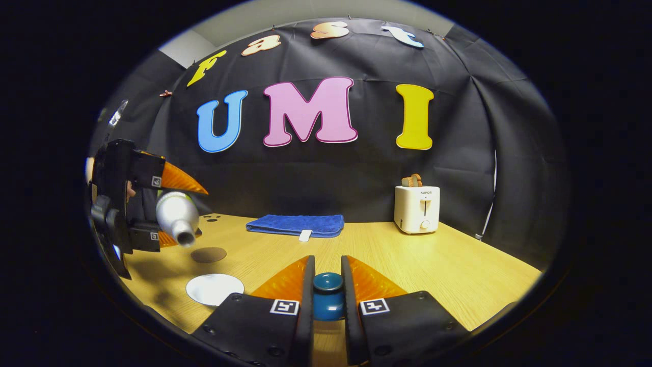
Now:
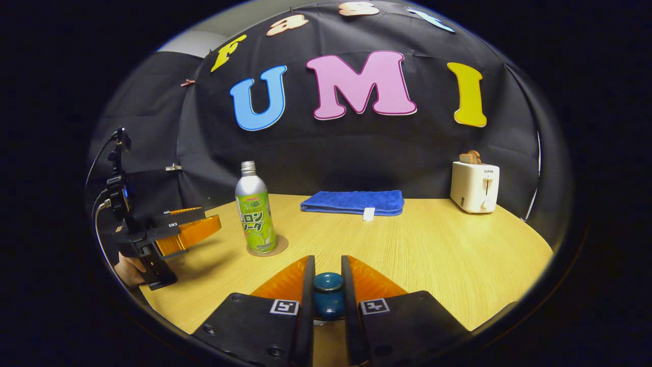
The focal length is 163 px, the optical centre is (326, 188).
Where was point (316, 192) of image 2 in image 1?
[263, 215]
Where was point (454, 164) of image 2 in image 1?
[396, 188]
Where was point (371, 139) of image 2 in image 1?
[313, 165]
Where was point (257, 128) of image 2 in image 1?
[214, 150]
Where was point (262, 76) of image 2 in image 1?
[225, 99]
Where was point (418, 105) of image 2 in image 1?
[360, 132]
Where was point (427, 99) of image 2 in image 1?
[369, 125]
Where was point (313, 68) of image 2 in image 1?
[268, 94]
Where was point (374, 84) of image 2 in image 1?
[319, 112]
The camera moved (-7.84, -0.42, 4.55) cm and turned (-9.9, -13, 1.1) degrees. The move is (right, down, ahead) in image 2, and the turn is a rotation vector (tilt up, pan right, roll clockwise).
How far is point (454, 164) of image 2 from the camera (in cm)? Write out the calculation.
In image 1: (396, 188)
Lens distortion: too large to triangulate
Depth by eye ≈ 47.6 cm
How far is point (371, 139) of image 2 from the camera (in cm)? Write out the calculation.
In image 1: (313, 165)
Lens distortion: too large to triangulate
Depth by eye ≈ 56.8 cm
